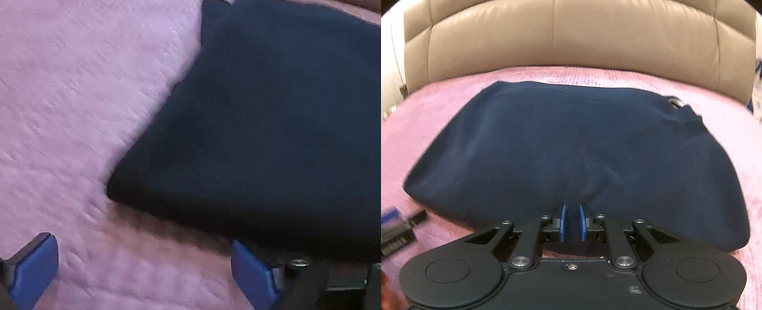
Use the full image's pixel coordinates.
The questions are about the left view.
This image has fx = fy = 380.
Give me the range from the camera to the spot at (28, 195). Answer: 0.185 metres
Check which of the spot at (40, 82) and the spot at (331, 288) is farther from the camera. Answer: the spot at (40, 82)
From the camera, how far is the spot at (187, 5)? Answer: 0.451 metres
Hey, which is nearer the camera, the spot at (15, 12) or the spot at (48, 217)? Answer: the spot at (48, 217)
i need the depth for the spot at (359, 226) Answer: 0.156 metres
